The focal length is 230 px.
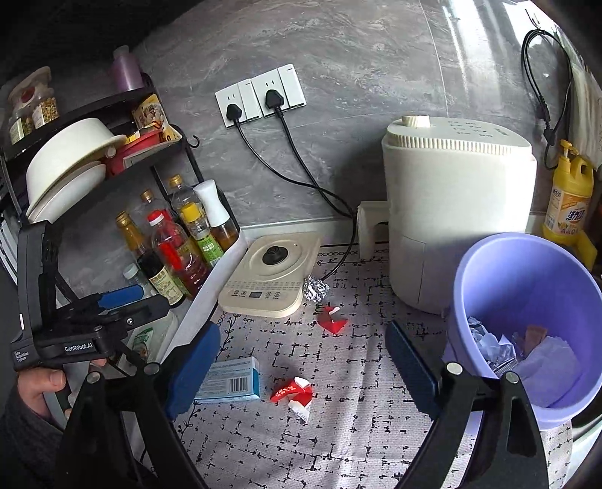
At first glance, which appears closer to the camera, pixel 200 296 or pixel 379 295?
pixel 379 295

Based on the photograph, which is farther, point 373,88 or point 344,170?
point 344,170

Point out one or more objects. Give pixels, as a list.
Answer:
- purple bin [527, 327]

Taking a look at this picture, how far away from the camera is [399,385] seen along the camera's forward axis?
24.7cm

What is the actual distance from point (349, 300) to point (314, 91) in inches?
14.92

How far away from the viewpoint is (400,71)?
27.3 cm

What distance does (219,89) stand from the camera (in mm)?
363

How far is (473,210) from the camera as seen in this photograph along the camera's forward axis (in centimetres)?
18.4

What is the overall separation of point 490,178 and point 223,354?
445 mm

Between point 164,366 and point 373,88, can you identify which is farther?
point 373,88

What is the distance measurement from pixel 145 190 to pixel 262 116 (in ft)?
1.236

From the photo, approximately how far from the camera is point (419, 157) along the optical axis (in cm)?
18.8

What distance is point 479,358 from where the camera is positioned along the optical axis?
0.102 meters

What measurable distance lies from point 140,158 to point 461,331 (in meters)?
0.512

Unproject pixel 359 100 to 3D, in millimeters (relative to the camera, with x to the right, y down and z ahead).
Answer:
(103, -280, 332)

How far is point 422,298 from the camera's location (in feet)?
0.960

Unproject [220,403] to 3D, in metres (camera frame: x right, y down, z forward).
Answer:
(-0.122, 0.219, 0.285)

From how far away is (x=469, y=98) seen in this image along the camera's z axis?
0.256 m
